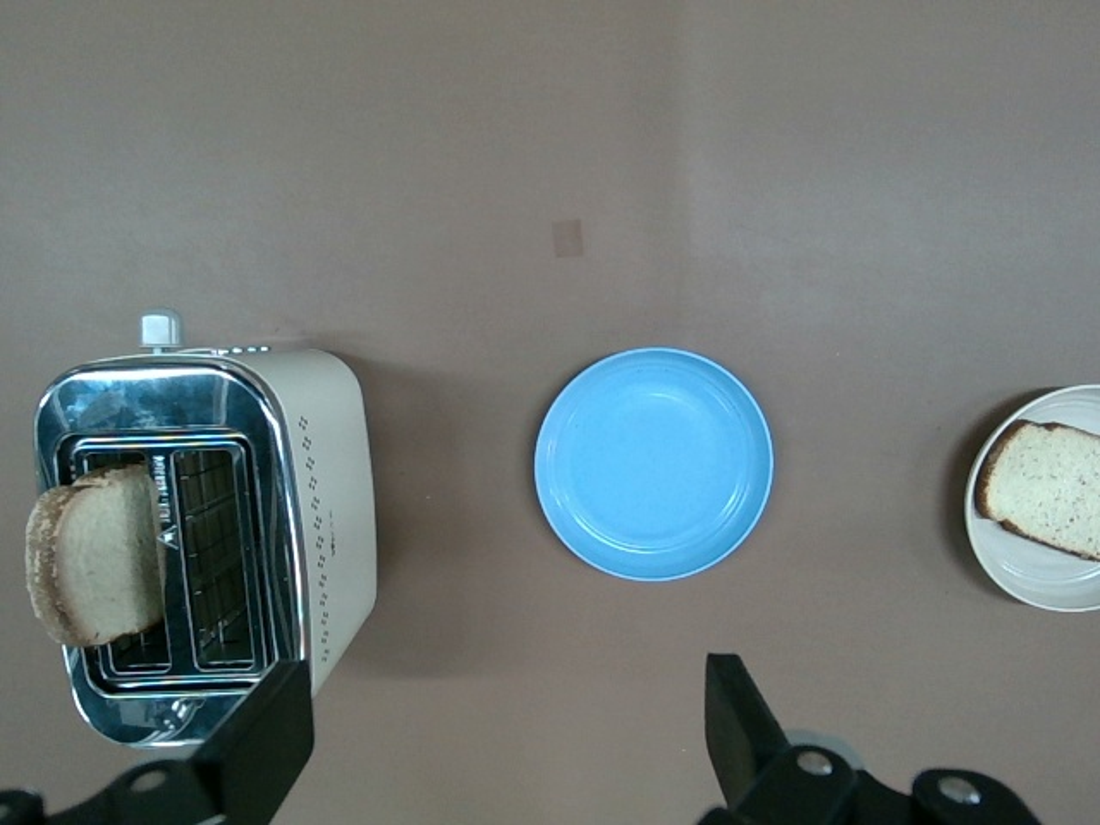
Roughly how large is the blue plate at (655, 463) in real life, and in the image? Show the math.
Real span ~ 19.9 cm
Edges: (535, 464), (772, 464)
Span in the image = 772 - 535 = 237 px
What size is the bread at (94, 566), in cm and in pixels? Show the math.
Real span ~ 9.8 cm
Edges: (87, 475), (101, 643)
Span in the image = sqrt((101 - 87)**2 + (643 - 475)**2) = 169 px
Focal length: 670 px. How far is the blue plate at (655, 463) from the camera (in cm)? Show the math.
Depth = focal length * real span / span in the image = 670 * 19.9 / 237 = 56.3 cm
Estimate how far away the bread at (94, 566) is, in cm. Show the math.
Depth = focal length * real span / span in the image = 670 * 9.8 / 169 = 38.9 cm
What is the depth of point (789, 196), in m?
0.548
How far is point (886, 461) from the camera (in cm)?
57.8
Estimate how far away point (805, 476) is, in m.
0.580
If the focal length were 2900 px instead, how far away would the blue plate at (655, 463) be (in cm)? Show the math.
Depth = focal length * real span / span in the image = 2900 * 19.9 / 237 = 243.5 cm
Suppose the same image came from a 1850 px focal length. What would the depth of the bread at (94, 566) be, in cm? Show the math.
Depth = focal length * real span / span in the image = 1850 * 9.8 / 169 = 107.3 cm
